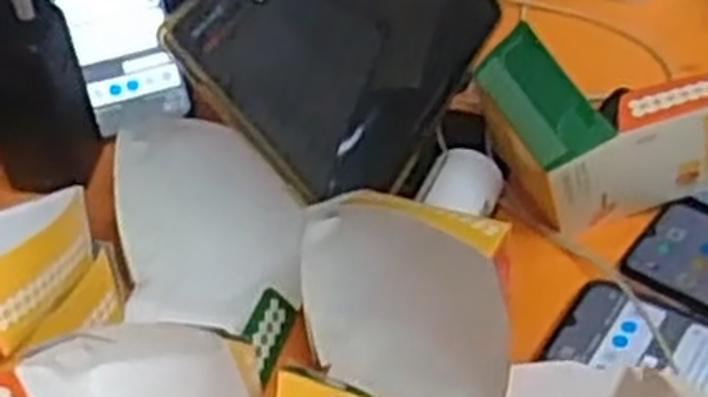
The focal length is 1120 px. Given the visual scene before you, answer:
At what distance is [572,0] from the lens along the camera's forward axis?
90.2cm

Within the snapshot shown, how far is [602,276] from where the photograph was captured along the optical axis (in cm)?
69.8

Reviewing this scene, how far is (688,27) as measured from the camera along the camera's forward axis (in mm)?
872

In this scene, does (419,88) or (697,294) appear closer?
(697,294)

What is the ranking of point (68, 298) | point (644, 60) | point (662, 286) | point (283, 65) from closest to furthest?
point (68, 298), point (662, 286), point (283, 65), point (644, 60)

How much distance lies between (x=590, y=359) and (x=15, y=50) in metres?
0.540

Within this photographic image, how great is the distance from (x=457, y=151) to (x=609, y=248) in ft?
0.390

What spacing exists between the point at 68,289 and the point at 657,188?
35.7 cm

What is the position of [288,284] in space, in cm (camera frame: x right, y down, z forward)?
(-4.1, 5.4, 71.8)

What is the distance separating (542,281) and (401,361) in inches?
4.44

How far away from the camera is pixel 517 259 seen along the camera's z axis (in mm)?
711

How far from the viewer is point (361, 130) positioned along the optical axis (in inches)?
30.96

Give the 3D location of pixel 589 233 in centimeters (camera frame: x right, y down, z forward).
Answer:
(15.3, 2.3, 72.0)

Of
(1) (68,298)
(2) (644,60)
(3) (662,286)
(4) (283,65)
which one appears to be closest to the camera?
(1) (68,298)

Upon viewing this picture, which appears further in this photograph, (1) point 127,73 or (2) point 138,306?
(1) point 127,73

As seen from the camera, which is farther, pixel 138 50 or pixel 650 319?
pixel 138 50

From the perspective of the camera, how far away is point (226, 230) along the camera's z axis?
71.9cm

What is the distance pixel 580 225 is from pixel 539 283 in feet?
0.155

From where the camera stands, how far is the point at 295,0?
0.744m

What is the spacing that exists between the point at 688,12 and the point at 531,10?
0.427 feet

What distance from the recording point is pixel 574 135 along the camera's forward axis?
644 mm

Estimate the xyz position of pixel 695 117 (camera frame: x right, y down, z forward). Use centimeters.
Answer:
(19.8, -4.7, 63.4)

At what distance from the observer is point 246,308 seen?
2.376 feet
